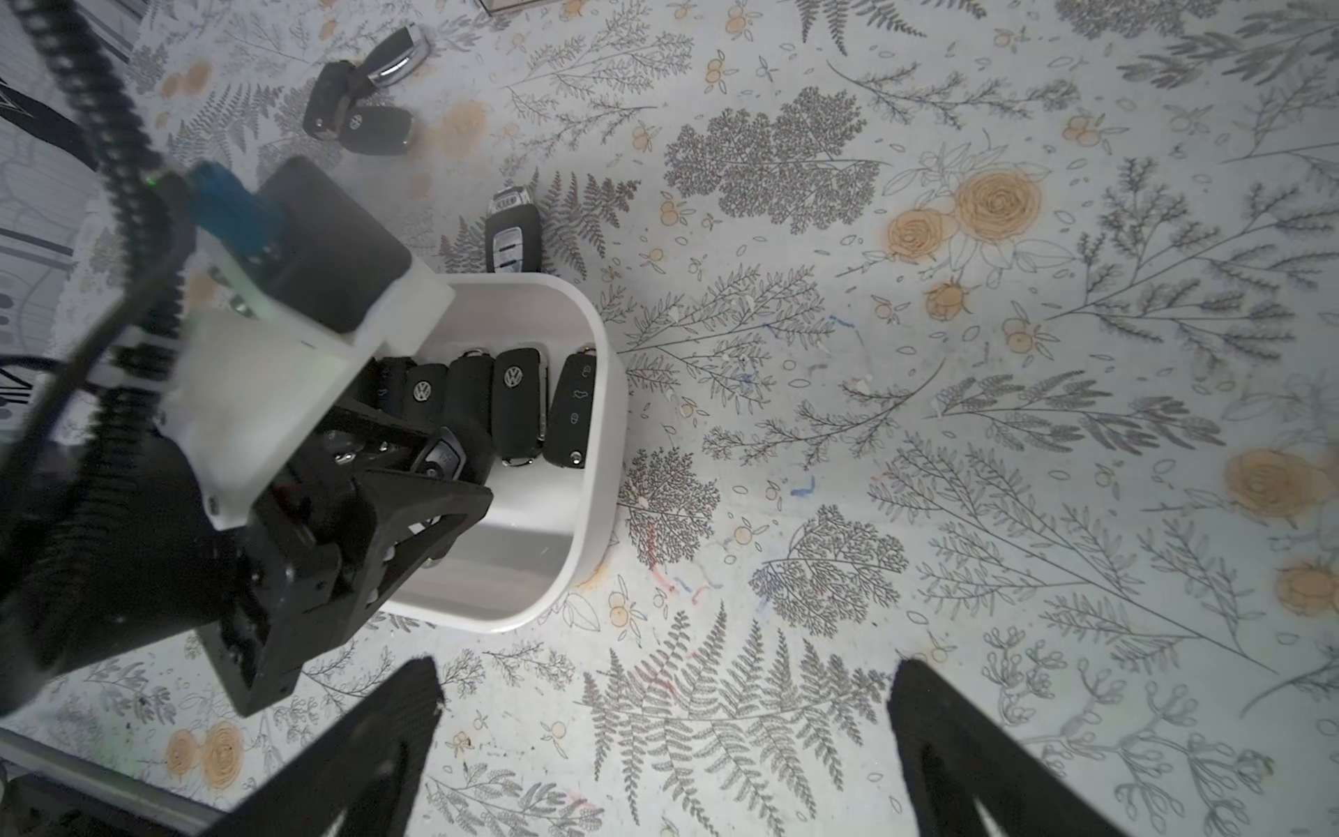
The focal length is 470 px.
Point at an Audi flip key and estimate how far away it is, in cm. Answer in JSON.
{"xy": [569, 413], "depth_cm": 27.0}
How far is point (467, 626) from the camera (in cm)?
21.2
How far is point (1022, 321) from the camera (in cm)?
23.3
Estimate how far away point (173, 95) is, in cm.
48.9
